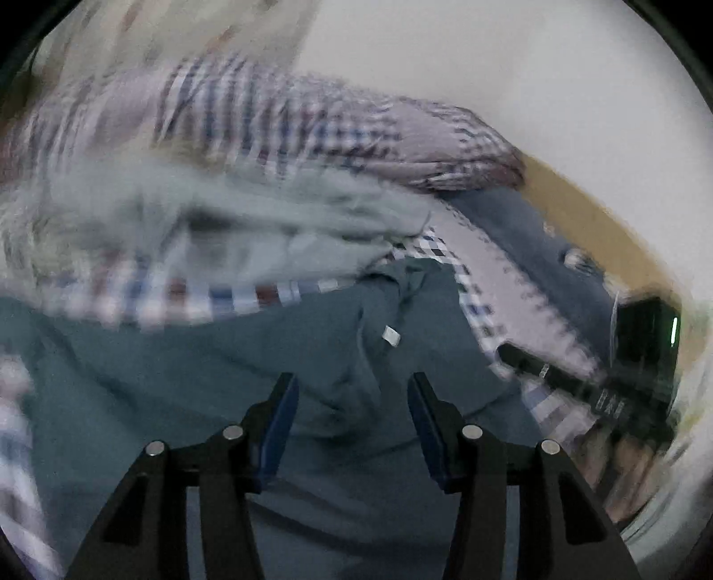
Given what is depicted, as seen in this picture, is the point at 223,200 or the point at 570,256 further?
the point at 570,256

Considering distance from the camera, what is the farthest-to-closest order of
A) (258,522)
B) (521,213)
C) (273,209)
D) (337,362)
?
(521,213) → (273,209) → (337,362) → (258,522)

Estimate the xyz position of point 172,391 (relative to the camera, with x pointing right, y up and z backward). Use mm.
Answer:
(-124, -57, -155)

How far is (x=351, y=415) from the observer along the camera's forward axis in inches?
7.78

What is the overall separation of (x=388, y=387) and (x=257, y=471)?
171 mm

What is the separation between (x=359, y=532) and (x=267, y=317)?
0.188 meters

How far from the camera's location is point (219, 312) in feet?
0.795

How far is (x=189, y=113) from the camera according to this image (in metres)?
0.419

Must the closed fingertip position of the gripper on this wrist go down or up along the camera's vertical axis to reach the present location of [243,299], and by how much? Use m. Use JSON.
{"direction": "up", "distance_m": 0.045}

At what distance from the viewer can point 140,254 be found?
0.798 ft

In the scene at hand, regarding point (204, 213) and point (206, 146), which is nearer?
point (204, 213)

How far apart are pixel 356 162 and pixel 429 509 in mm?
747

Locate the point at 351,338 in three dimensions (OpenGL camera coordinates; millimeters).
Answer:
(0, -27, -256)

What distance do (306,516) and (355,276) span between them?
27.5 centimetres

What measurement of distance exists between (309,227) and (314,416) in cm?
25.1

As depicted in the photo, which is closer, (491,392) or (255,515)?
(255,515)

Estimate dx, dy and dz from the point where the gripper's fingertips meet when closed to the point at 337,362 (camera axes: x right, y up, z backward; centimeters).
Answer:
(-1.2, -1.0, -9.9)

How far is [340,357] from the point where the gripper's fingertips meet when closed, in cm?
10.5

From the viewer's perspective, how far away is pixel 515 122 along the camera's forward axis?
0.984 meters

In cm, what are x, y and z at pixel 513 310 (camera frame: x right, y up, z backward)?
(33.1, -0.1, -49.0)

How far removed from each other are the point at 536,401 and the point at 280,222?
42.6 centimetres

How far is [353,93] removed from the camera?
624 millimetres

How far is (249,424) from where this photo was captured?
0.302 ft

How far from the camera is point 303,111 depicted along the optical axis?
539 millimetres

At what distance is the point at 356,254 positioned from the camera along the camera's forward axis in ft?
1.169

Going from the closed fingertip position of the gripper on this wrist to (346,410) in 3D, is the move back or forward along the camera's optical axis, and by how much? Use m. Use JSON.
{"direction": "forward", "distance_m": 0.069}

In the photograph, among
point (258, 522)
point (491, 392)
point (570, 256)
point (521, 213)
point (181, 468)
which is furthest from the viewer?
point (521, 213)
